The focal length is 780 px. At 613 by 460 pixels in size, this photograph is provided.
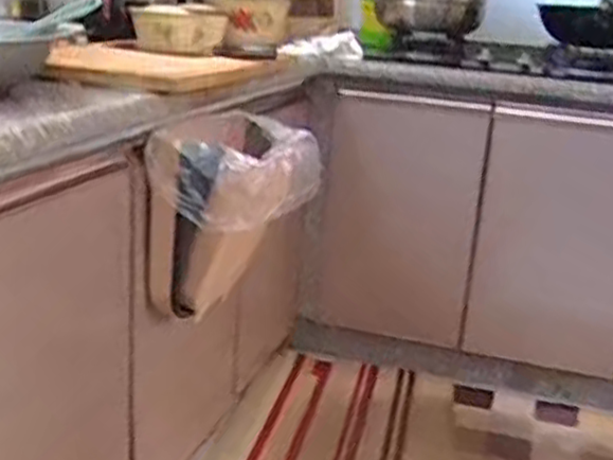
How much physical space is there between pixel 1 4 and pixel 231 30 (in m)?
0.595

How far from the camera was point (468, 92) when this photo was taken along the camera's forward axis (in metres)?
1.999

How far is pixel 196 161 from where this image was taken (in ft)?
3.583

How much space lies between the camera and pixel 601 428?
1959mm

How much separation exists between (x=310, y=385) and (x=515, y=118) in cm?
87.5

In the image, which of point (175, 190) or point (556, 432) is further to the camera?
point (556, 432)

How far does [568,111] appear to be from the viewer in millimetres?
1894

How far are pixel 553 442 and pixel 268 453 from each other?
26.88 inches

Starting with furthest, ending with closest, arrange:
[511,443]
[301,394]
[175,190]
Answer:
[301,394] > [511,443] > [175,190]

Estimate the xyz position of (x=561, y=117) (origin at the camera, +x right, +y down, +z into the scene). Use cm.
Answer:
(63.3, -28.0, 190.4)

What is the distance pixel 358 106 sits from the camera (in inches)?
84.36

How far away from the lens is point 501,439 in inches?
72.22

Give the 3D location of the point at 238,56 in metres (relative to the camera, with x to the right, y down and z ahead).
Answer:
(-0.128, -0.328, 1.475)

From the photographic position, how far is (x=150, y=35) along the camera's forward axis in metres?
1.880

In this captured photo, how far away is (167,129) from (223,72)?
0.421 metres

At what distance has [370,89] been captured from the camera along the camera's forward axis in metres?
2.042

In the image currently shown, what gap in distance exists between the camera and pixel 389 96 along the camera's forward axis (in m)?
2.065

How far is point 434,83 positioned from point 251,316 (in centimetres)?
76.2

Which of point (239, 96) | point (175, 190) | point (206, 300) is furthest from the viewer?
point (239, 96)

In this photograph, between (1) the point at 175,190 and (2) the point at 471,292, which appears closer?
(1) the point at 175,190

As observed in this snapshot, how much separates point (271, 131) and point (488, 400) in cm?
122.8

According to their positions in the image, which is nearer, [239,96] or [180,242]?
[180,242]

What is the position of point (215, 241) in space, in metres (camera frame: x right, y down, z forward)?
(-0.132, 0.016, 1.134)
